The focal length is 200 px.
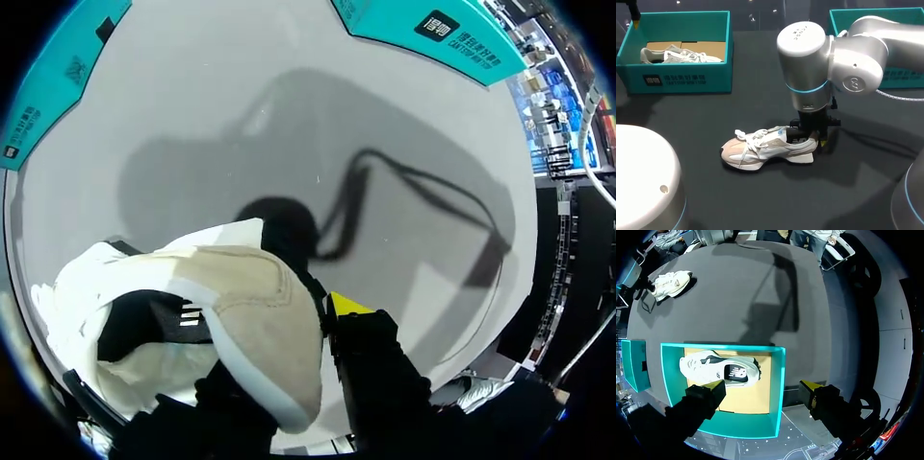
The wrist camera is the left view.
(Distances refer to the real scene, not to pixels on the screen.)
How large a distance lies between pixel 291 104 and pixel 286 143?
0.141ft

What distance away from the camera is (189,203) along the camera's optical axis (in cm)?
15.3

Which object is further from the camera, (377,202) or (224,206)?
(377,202)

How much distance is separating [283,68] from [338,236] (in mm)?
179

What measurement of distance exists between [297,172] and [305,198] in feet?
0.077

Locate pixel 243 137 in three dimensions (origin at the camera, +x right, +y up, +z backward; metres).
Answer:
(-0.058, 0.074, -0.161)

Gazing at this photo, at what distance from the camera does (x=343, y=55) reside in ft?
0.583

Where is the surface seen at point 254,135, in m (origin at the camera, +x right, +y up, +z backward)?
(-0.049, 0.075, -0.163)

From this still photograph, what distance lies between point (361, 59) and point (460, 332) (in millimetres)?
430

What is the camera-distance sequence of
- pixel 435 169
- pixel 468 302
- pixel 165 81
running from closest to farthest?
1. pixel 165 81
2. pixel 435 169
3. pixel 468 302

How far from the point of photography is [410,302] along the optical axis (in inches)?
8.02

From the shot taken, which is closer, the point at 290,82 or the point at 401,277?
the point at 290,82

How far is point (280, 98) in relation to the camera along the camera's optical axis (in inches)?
6.54

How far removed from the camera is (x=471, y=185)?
224mm

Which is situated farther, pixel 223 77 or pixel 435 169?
pixel 435 169

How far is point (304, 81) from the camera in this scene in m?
0.170

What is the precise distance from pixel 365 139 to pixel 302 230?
108 millimetres

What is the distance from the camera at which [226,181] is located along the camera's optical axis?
0.523 ft

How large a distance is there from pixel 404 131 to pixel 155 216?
265 millimetres

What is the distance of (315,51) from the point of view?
171 mm

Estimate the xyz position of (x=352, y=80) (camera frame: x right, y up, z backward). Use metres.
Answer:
(0.047, 0.155, -0.181)

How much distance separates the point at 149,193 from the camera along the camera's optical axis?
143mm

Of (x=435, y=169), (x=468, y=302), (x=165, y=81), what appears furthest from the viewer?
(x=468, y=302)
